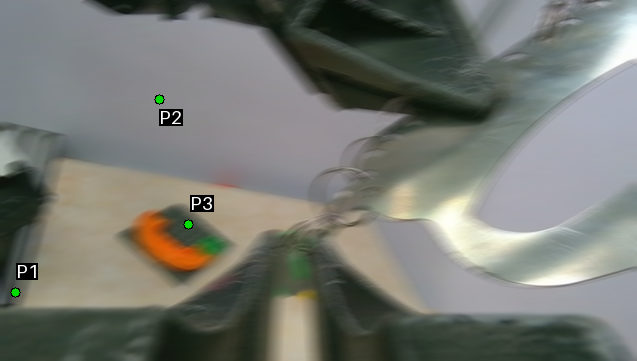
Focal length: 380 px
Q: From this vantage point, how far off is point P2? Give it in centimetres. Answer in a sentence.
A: It's 69.6 centimeters away.
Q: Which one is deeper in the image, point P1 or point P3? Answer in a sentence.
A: It would be point P3.
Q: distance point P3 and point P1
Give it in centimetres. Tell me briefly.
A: roughly 25.7 centimeters
